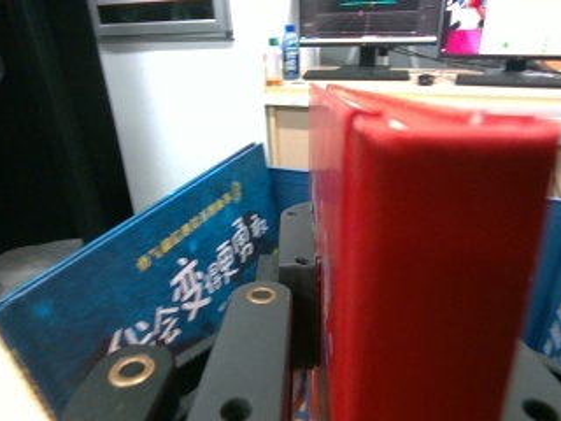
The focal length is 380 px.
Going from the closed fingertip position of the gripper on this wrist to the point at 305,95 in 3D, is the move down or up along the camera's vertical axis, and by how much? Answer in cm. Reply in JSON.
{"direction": "up", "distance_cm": 42.8}

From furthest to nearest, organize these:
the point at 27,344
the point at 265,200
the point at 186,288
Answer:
the point at 265,200
the point at 186,288
the point at 27,344

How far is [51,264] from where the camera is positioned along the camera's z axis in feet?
5.702

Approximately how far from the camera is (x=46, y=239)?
1691mm

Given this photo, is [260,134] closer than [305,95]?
No

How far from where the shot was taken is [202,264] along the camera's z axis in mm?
249

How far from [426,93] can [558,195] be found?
582mm

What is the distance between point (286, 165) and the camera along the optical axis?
62.33 inches

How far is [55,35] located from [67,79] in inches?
5.69

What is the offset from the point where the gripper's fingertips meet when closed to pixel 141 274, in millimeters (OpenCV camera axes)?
(-88, 27, 91)

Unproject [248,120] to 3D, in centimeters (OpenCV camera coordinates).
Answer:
(-12.7, -36.0, 152.8)

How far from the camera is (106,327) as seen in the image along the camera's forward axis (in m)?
0.184

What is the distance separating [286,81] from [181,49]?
16.64 inches

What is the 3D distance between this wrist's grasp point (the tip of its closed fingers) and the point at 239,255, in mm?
184

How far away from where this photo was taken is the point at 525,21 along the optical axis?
4.535 feet

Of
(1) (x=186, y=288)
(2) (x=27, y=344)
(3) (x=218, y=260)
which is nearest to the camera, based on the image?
(2) (x=27, y=344)

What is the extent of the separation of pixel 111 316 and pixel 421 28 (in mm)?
1748

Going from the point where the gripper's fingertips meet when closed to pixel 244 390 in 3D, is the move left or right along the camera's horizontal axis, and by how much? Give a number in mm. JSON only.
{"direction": "left", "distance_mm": 20}

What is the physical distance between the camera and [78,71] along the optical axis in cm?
139.6

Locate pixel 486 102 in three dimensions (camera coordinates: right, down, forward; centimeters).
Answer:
(68.1, -35.7, 121.8)

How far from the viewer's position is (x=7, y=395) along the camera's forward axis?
0.462m

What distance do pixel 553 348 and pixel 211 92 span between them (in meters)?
1.460

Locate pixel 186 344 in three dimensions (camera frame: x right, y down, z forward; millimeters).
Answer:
(-57, 83, 237)

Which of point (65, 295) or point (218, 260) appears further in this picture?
point (218, 260)

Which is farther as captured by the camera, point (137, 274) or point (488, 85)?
point (488, 85)

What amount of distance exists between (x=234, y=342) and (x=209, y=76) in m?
1.561

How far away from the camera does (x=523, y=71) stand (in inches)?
58.55
